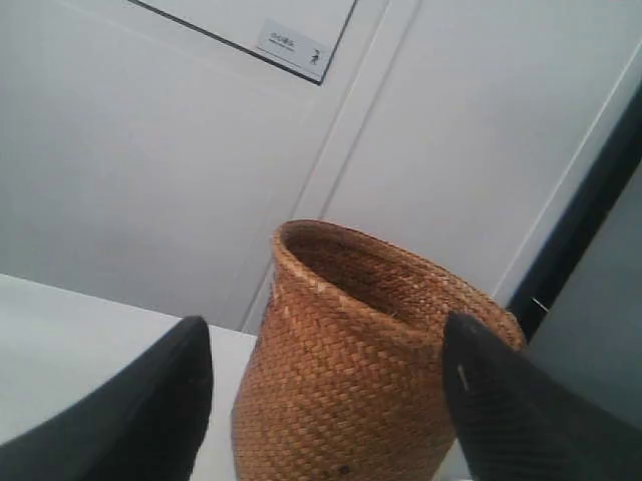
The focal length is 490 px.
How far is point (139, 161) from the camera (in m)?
0.914
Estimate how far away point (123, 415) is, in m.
0.076
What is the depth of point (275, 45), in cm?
87.9
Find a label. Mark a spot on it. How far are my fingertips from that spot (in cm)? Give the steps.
Where the fingertips would meet: at (326, 349), depth ≈ 12.0 cm
Label: at (284, 45), depth ≈ 88.2 cm
Ahead = object depth − fingertip depth = 88.2 − 12.0 = 76.2 cm
Right of the fingertips ≈ -6.4 cm
Down from the fingertips ≈ -34.0 cm
Total distance = √(ahead² + right² + down²) = √(76.2² + (-6.4)² + (-34.0)²) = 83.7 cm
